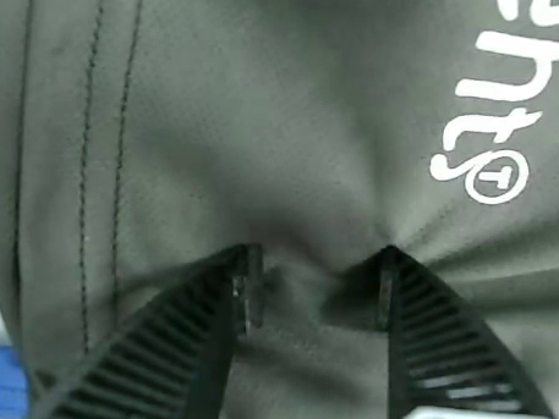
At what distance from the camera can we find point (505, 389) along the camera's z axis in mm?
84

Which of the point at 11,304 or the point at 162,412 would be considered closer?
the point at 162,412

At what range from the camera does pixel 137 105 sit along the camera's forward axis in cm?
10.5

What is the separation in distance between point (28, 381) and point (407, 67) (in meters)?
0.112

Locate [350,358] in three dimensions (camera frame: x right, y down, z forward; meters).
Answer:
(0.017, 0.036, 0.137)

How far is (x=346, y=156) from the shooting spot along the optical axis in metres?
0.114

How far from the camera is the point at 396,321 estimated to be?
10.1cm

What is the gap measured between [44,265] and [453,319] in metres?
0.084

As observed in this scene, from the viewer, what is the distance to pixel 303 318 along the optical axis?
132 millimetres

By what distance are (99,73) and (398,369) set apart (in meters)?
0.074

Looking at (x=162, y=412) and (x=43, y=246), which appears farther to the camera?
(x=43, y=246)

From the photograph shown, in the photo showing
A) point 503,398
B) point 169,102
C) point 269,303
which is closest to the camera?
point 503,398

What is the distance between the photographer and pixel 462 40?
10.5 cm

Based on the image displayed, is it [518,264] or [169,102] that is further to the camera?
[518,264]

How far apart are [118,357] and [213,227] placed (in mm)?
37

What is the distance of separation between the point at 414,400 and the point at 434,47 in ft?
0.210

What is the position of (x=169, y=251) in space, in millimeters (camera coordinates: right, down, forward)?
(-24, 9, 121)

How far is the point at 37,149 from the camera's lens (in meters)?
0.109

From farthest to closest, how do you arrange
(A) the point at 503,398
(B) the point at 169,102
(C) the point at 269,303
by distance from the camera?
(C) the point at 269,303
(B) the point at 169,102
(A) the point at 503,398

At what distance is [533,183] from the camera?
0.394 feet

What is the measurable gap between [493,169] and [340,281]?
1.66 inches

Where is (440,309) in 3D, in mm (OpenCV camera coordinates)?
(29, 18, 101)

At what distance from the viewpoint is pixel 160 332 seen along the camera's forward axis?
0.325 ft
